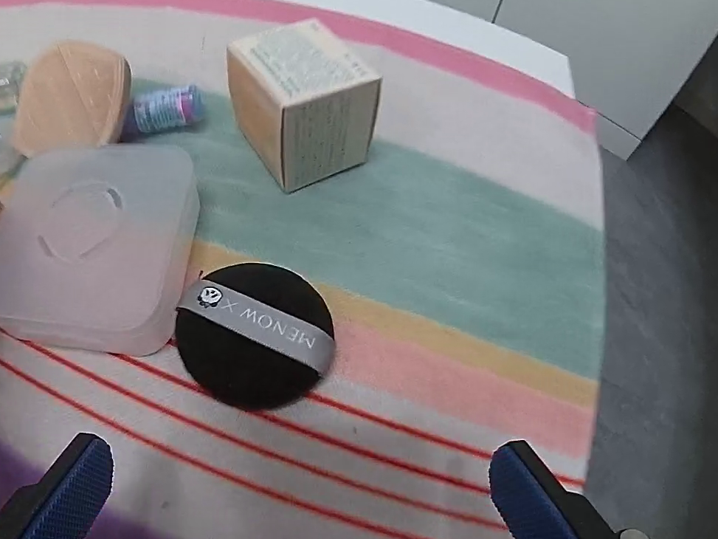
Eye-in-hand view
Q1. To get the frosted plastic square container @ (84,259) over to the tan cube box @ (302,93), would it have to go right or left in the image?
A1. right

Q2. Which horizontal direction in the frame leads the frosted plastic square container @ (84,259) to the black round compact?
A2. right

Q3. Is the black round compact too wide for the fingers, given they open to 8 cm? Write 1 for yes and 0 for no.
A3. 0

Q4. Vertical direction only, in the image: which way is the black round compact from the tan cube box @ (302,93), up or down?
A4. down

Q5. On the screen, to get to the frosted plastic square container @ (84,259), which vertical direction does the tan cube box @ (302,93) need to take?
A5. down

